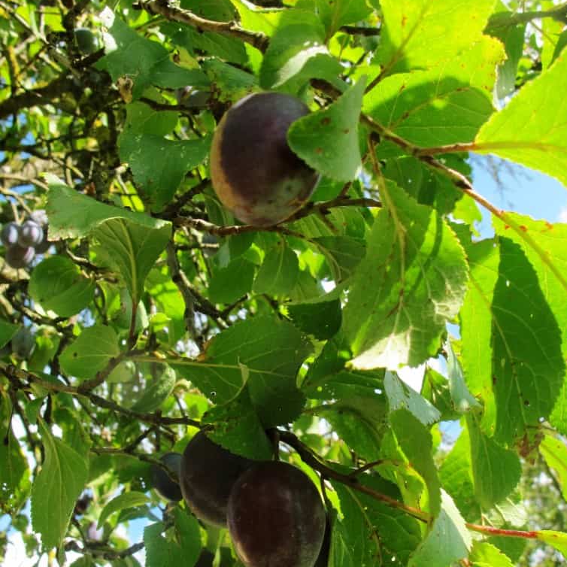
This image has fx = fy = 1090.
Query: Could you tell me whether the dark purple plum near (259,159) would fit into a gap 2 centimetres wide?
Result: No.
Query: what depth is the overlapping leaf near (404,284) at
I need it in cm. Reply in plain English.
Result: Relative to the camera, the overlapping leaf near (404,284) sits at a depth of 32.6 centimetres.
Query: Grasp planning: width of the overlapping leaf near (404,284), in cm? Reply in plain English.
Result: The true width of the overlapping leaf near (404,284) is 3.4 centimetres.
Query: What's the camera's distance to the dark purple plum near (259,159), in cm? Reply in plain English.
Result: In camera coordinates, the dark purple plum near (259,159) has a depth of 31.3 centimetres.
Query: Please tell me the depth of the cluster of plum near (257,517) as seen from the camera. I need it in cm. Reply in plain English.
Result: Measured from the camera, the cluster of plum near (257,517) is 38.0 centimetres away.
